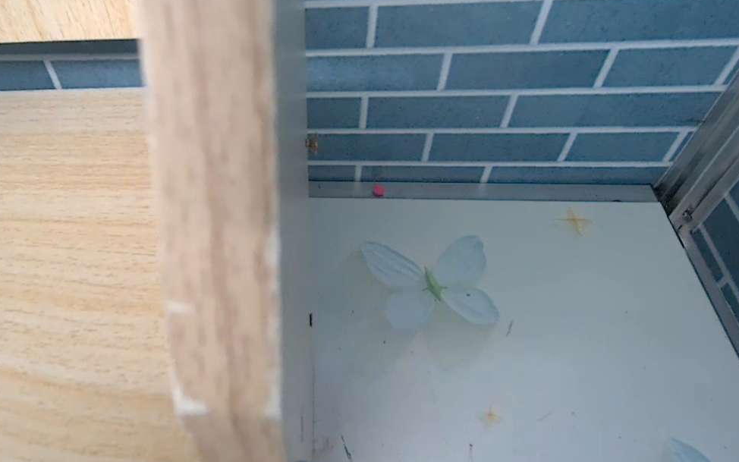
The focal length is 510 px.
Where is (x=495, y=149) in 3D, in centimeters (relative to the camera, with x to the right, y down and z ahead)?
(11.3, -7.4, 52.9)

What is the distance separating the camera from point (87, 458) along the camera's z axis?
0.368 ft

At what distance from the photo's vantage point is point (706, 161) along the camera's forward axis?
21.00 inches

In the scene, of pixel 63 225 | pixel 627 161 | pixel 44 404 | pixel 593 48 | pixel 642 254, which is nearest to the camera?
pixel 44 404

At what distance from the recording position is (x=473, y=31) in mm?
424

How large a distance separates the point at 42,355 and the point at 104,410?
0.025 metres

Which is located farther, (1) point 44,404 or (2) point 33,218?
(2) point 33,218

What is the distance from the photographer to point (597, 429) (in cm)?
41.6

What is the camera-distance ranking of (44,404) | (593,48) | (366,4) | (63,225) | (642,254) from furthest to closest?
(642,254), (593,48), (366,4), (63,225), (44,404)

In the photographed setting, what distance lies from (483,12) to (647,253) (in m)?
0.247

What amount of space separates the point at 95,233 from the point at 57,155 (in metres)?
0.042

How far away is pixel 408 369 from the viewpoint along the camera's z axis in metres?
0.418

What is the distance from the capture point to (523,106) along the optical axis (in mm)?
490

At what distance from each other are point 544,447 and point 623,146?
279 mm

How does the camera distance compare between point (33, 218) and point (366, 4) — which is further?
point (366, 4)

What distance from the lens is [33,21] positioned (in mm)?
143

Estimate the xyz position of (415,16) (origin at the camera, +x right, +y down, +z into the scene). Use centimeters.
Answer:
(3.2, -15.6, 40.7)

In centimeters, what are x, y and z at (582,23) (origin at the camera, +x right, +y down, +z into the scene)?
(15.5, -15.0, 43.2)

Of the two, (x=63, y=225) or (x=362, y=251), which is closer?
(x=63, y=225)

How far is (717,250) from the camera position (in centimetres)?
56.4

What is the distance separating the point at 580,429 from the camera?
0.413 metres

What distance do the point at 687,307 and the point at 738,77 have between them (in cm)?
17.8

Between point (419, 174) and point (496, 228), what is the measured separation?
88 millimetres
